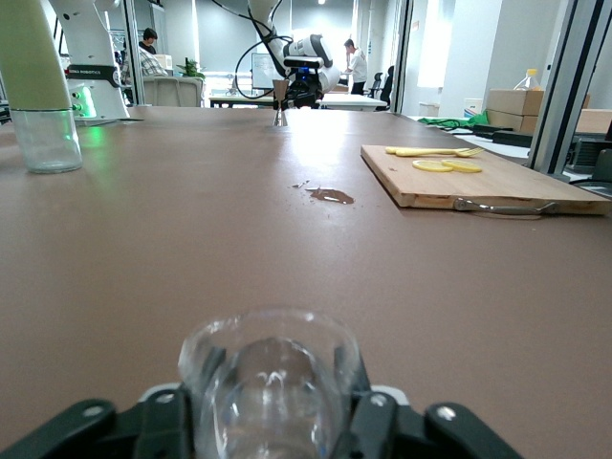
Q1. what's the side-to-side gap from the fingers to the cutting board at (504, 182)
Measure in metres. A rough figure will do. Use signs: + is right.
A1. 0.27

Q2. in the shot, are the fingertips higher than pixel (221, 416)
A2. yes

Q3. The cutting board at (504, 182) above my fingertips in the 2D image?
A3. yes

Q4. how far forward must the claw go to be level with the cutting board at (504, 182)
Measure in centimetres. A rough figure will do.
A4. 32

